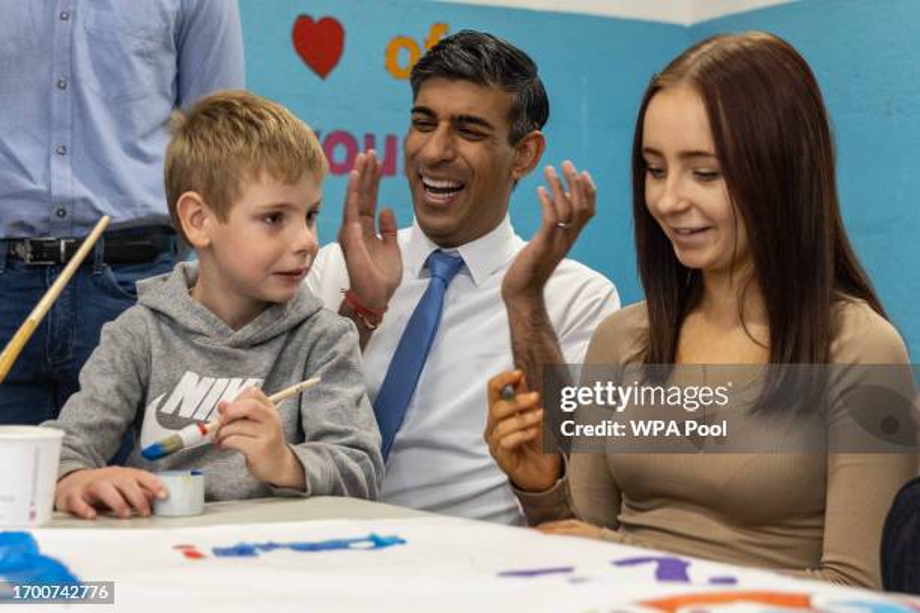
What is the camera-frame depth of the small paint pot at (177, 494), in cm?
122.1
